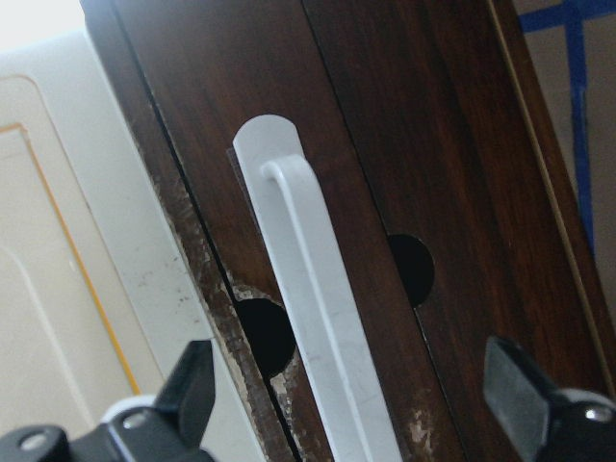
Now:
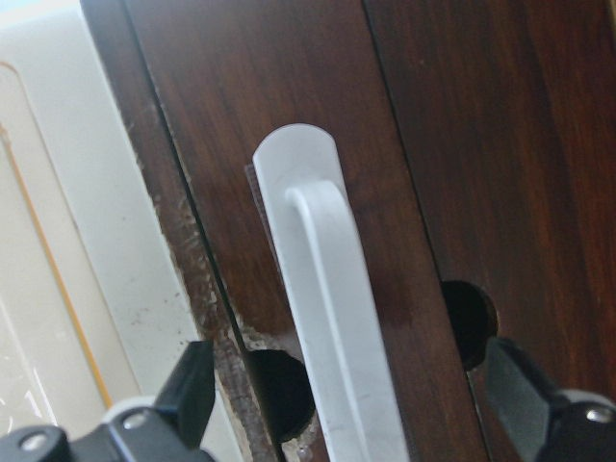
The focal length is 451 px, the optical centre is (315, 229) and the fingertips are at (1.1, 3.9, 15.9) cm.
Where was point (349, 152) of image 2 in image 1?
[308, 135]
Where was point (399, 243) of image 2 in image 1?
[352, 206]
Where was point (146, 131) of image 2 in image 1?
[146, 125]
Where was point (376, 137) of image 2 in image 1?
[327, 123]
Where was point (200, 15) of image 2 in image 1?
[184, 34]
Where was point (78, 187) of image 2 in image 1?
[89, 173]
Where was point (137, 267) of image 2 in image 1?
[141, 237]
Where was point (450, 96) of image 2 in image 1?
[382, 91]
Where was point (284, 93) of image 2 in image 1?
[253, 92]
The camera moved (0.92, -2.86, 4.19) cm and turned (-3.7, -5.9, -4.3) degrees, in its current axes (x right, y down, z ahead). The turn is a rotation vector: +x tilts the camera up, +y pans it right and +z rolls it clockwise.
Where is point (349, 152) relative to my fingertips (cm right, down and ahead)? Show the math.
Match in image 1: (308, 135)
Lens distortion: small
Corrected for the turn = (308, 135) rotated by (3.7, 5.9, 4.3) degrees = (363, 105)
Shift in y = 105 − 152 = -47 px
Pixels from centre = 105 − 229 = -124 px
Depth = (focal length × move down − pixels from centre × move ahead) / shift = (451 × (-2.86) − (-124) × 4.19) / (-47) = (-1289.86 − (-519.56)) / (-47) = -770.3 / (-47) = 16.4 cm
Right of the camera = (x − centre x) × depth / focal length = (349 − 315) × 16.4 / 451 = 1.2 cm
Down from the camera = (y − centre y) × depth / focal length = (152 − 229) × 16.4 / 451 = -2.8 cm
Offset = (right, down, depth) − fingertips = (1.2, -2.8, 16.4) − (1.1, 3.9, 15.9) = (0.1, -6.7, 0.5) cm
Would the fingertips close on that exact spot? no
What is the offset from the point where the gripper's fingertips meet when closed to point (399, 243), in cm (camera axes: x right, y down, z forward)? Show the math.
Match in image 1: (352, 206)
Lens distortion: small
Corrected for the turn = (352, 206) rotated by (3.7, 5.9, 4.3) degrees = (402, 181)
Shift in y = 181 − 243 = -62 px
Pixels from centre = 181 − 229 = -48 px
Depth = (focal length × move down − pixels from centre × move ahead) / shift = (451 × (-2.86) − (-48) × 4.19) / (-62) = (-1289.86 − (-201.12)) / (-62) = -1088.74 / (-62) = 17.6 cm
Right of the camera = (x − centre x) × depth / focal length = (399 − 315) × 17.6 / 451 = 3.3 cm
Down from the camera = (y − centre y) × depth / focal length = (243 − 229) × 17.6 / 451 = 0.5 cm
Offset = (right, down, depth) − fingertips = (3.3, 0.5, 17.6) − (1.1, 3.9, 15.9) = (2.2, -3.4, 1.7) cm
Would the fingertips close on that exact spot? no
